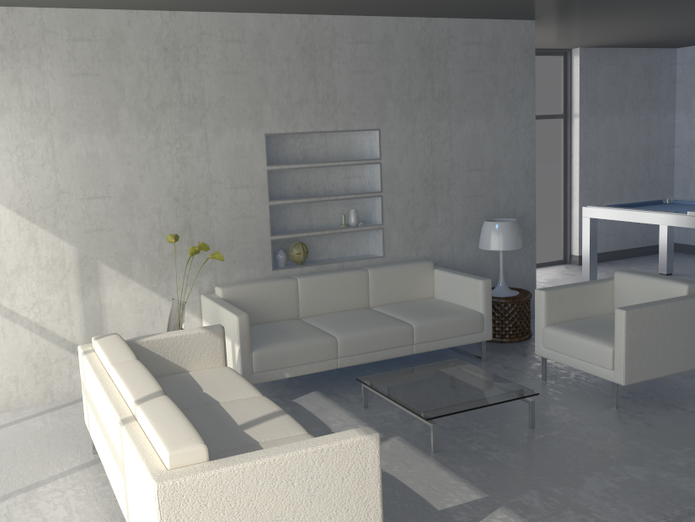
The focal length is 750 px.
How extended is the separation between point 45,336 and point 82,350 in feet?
3.56

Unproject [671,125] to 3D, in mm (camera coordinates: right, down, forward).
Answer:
(3983, -1670, 9339)

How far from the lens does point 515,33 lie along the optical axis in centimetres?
612

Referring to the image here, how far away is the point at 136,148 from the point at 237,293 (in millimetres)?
1176

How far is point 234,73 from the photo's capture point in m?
5.11

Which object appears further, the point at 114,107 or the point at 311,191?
the point at 311,191

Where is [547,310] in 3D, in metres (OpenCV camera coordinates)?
(1.28, 0.32, 4.85)

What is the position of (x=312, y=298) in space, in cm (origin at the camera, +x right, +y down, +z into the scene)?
(-25, 27, 533)

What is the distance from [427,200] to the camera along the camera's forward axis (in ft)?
19.5

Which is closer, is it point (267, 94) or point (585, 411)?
point (585, 411)

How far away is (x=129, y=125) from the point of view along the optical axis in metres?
4.83

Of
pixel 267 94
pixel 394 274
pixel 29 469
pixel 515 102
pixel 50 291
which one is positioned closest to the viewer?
pixel 29 469

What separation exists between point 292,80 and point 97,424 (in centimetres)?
285

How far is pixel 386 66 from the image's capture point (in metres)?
5.63

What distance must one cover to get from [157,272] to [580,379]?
2.88m

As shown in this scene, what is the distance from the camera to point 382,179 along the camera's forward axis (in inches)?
226

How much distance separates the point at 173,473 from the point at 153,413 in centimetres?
40

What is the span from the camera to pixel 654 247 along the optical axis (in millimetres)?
9464

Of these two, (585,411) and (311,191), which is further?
(311,191)

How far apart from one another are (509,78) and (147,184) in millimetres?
3087

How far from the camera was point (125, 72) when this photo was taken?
15.7 ft

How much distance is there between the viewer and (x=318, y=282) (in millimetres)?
5334

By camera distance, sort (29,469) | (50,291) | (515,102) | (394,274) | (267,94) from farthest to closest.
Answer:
(515,102), (394,274), (267,94), (50,291), (29,469)
